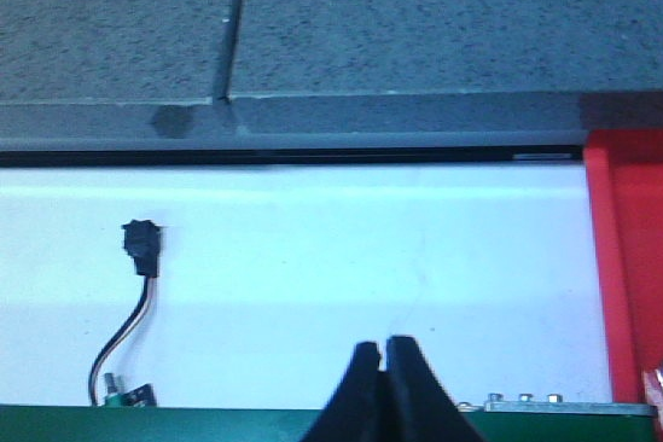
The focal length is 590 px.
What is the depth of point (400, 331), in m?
0.372
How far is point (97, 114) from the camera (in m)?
0.361
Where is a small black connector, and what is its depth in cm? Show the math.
Position in the image: (140, 234)
Opposite edges: (141, 221), (141, 274)
Size in the image = 274 - 221 = 53 px
Physical size ≈ 3.6 cm
Distance from the camera = focal length · physical size / size in the image = 590 · 3.6 / 53 = 40.1 cm
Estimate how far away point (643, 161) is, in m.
0.389
